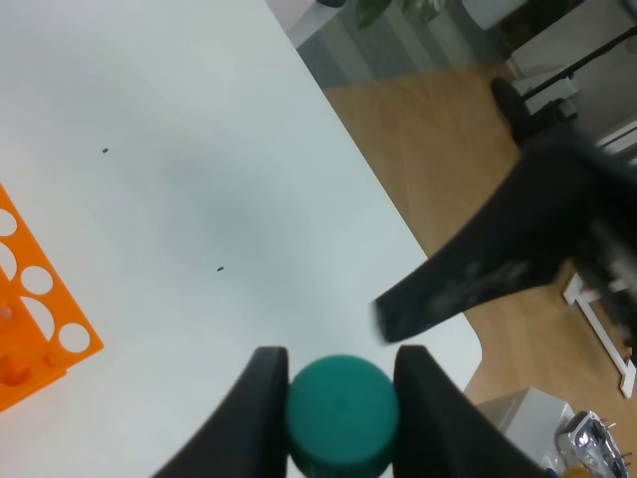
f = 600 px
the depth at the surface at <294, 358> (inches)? 19.6
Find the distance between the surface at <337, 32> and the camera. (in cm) 320.5
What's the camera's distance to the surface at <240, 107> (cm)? 60.5
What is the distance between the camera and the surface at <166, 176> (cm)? 48.9
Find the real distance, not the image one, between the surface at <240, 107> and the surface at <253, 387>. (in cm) 53.4
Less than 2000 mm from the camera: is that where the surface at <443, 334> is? Yes.
